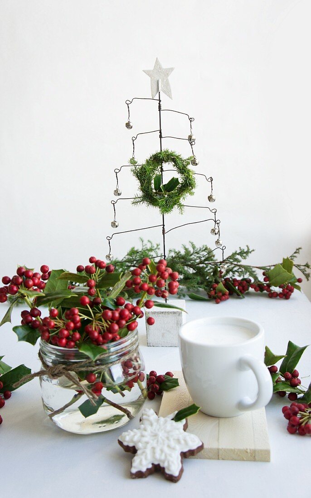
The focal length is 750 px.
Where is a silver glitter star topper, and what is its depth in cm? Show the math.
Location: (159, 79)
Edges: (156, 58), (170, 98)
Size in pixels = sqrt((170 - 156)^2 + (98 - 58)^2) = 42 px
Actual size ≈ 6.0 cm
Distance from the camera = focal length * actual size / size in pixels = 750 * 6.0 / 42 = 107.1 cm
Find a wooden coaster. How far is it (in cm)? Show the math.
Location: (222, 430)
Edges: (162, 398), (269, 453)
Size in pixels = sqrt((269 - 162)^2 + (453 - 398)^2) = 120 px
Actual size ≈ 10.8 cm
Distance from the camera = focal length * actual size / size in pixels = 750 * 10.8 / 120 = 67.5 cm
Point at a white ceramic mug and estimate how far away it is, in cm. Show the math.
Location: (225, 365)
Edges: (204, 318), (245, 410)
Size in pixels = sqrt((245 - 204)^2 + (410 - 318)^2) = 101 px
Actual size ≈ 9.1 cm
Distance from the camera = focal length * actual size / size in pixels = 750 * 9.1 / 101 = 67.6 cm
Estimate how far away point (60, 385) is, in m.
0.694
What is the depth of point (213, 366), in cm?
66.8
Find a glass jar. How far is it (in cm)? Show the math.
Location: (113, 381)
Edges: (43, 403), (143, 370)
Size in pixels = sqrt((143 - 43)^2 + (403 - 370)^2) = 105 px
Actual size ≈ 9.9 cm
Distance from the camera = focal length * actual size / size in pixels = 750 * 9.9 / 105 = 70.7 cm
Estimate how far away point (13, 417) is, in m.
0.764
